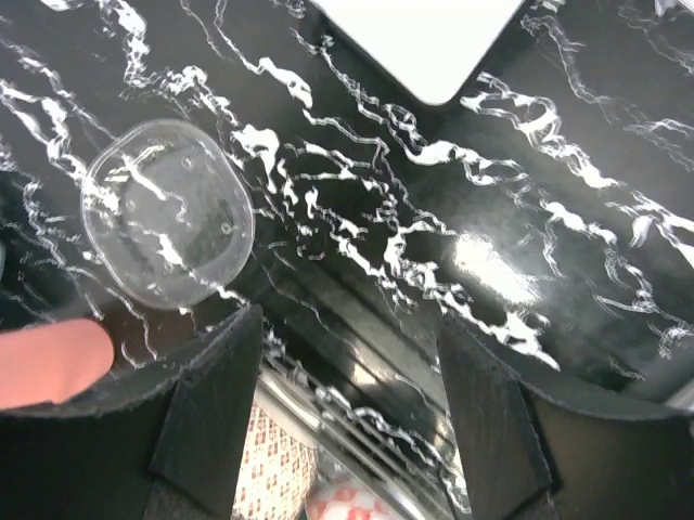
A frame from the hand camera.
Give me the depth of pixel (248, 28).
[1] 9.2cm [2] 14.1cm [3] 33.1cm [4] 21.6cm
3
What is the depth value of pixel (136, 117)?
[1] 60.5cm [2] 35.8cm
2
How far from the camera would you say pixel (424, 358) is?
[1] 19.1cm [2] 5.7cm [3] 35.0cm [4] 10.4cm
3
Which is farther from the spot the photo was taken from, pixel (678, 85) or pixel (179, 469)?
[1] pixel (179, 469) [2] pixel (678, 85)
2
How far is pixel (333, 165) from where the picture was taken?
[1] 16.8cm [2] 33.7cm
2
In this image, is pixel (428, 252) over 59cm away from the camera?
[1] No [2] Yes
1
